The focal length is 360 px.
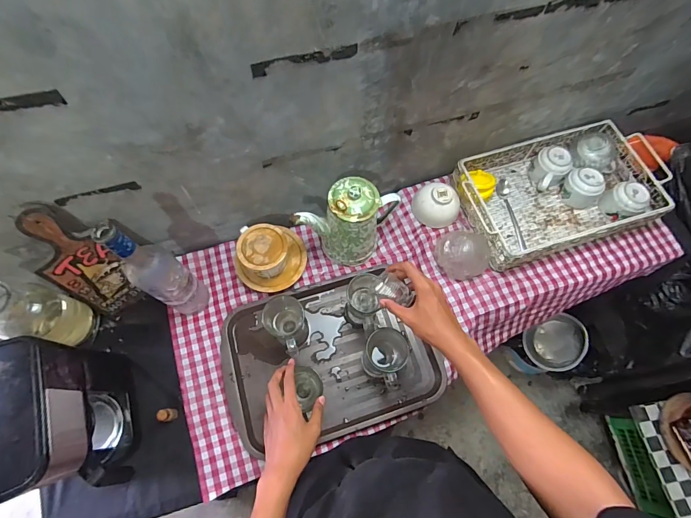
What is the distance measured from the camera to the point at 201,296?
78.7cm

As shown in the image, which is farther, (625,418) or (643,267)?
(625,418)

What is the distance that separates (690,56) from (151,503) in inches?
55.68

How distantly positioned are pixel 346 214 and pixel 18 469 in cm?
57.0

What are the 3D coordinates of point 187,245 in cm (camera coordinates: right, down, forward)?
(-35.6, -3.1, 80.2)

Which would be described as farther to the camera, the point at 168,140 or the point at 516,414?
the point at 168,140

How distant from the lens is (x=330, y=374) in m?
0.73

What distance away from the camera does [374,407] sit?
2.362 feet

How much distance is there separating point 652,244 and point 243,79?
0.95 metres

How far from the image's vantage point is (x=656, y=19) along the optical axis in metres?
0.63

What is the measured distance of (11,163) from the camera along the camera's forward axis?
48.4cm

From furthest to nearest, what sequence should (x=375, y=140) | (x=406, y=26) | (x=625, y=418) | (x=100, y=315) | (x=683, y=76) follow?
1. (x=625, y=418)
2. (x=683, y=76)
3. (x=100, y=315)
4. (x=375, y=140)
5. (x=406, y=26)

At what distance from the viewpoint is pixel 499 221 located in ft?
2.76

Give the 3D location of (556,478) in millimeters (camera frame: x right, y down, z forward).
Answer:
(221, 230, 372)

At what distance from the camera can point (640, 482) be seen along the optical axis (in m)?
1.21

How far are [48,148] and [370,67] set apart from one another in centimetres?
46.3

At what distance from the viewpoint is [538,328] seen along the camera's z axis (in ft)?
4.46

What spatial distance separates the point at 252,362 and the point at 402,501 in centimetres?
47.3

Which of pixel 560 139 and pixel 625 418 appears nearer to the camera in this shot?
pixel 560 139

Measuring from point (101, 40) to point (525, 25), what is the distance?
1.889 ft

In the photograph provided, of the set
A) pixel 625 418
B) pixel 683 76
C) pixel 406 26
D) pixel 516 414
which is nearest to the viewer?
pixel 516 414

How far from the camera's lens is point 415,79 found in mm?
579

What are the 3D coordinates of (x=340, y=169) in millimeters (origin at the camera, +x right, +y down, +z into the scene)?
(-10, -186, 741)
